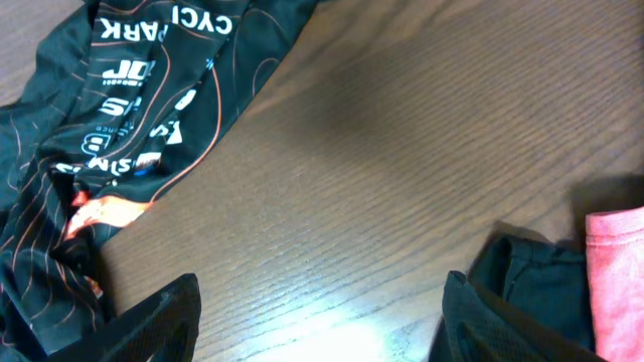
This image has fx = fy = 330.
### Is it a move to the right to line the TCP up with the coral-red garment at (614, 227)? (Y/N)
Y.

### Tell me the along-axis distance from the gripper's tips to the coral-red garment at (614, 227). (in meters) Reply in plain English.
Projected onto the approach axis, the distance from the fingertips to the coral-red garment at (614, 227) comes to 0.087 meters.

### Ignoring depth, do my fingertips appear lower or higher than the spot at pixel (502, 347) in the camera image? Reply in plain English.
In the camera image, the fingertips appear higher than the spot at pixel (502, 347).

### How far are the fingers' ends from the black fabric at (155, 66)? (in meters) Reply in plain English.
The Euclidean distance from the gripper fingertips to the black fabric at (155, 66) is 0.222 meters.

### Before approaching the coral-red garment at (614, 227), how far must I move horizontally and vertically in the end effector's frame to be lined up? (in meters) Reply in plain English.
To center the coral-red garment at (614, 227) on the tool axis, the gripper moves 0.169 meters right and 0.031 meters down.

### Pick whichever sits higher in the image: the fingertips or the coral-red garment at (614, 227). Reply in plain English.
The coral-red garment at (614, 227) is higher in the image.

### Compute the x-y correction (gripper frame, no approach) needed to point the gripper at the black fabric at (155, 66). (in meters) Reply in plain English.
The alignment correction needed for the black fabric at (155, 66) in gripper coordinates is 0.122 meters left and 0.048 meters up.

